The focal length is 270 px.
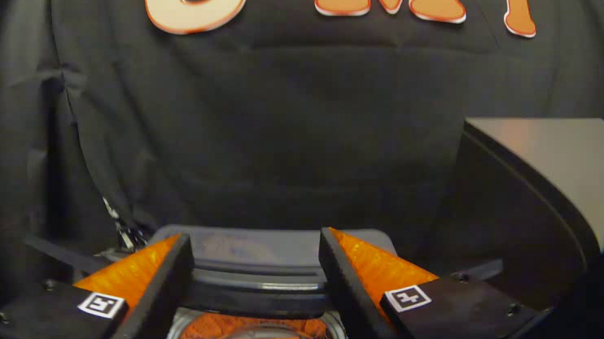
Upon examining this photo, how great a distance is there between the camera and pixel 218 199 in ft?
2.583

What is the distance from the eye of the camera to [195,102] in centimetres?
61.9

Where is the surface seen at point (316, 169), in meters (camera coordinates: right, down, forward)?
(0.038, 0.001, 0.706)

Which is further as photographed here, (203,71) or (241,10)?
(203,71)

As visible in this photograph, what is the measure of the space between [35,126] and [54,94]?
114 mm

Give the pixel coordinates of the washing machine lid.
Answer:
(256, 262)

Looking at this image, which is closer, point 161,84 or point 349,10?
point 349,10

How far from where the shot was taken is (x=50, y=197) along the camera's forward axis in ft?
1.606

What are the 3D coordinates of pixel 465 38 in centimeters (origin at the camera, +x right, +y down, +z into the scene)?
(41.9, -33.0, 48.2)

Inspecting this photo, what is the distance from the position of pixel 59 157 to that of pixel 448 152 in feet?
3.541

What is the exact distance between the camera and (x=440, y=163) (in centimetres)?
67.7

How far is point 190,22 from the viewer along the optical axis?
0.491m

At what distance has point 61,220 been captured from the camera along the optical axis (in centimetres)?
54.3

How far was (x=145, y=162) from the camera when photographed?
0.722 m

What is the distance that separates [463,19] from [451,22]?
4.1cm

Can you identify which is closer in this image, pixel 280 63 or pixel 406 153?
pixel 280 63

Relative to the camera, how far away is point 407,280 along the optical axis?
0.099 m

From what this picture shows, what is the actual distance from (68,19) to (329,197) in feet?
3.116

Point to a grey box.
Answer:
(548, 169)
